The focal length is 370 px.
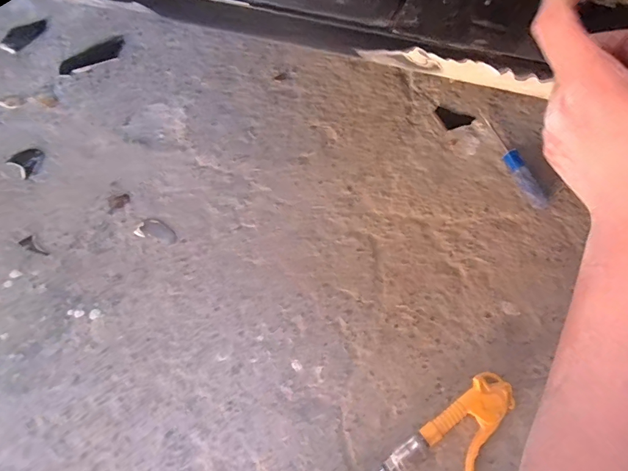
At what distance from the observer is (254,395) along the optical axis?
0.472 metres

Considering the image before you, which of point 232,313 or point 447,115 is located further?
point 447,115

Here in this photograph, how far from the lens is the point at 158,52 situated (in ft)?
2.130

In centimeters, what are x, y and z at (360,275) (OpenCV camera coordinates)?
(6.6, 5.6, 52.3)

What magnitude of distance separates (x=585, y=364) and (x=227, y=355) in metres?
0.403

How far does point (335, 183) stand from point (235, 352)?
278 mm

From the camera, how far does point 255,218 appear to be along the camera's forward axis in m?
0.552

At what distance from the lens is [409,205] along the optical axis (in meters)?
0.557

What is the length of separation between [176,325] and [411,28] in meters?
0.442

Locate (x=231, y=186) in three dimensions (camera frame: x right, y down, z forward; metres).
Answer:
(-0.123, -0.075, 0.569)

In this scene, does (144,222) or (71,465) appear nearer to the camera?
(71,465)

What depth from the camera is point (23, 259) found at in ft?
1.764

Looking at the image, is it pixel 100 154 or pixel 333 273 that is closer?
pixel 333 273

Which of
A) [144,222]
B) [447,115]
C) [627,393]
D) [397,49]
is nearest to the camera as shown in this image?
[627,393]

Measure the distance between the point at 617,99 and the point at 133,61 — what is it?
2.283ft

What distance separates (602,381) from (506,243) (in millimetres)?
393

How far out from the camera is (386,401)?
0.471 metres

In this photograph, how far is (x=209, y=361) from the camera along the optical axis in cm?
49.0

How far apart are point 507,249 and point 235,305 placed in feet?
1.307

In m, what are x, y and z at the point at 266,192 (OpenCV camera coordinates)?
(-0.071, -0.065, 0.565)

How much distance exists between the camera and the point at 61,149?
59.4 centimetres

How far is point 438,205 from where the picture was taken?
0.559 metres

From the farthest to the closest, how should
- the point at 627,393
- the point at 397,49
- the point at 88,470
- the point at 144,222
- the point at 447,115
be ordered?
the point at 447,115
the point at 144,222
the point at 88,470
the point at 397,49
the point at 627,393
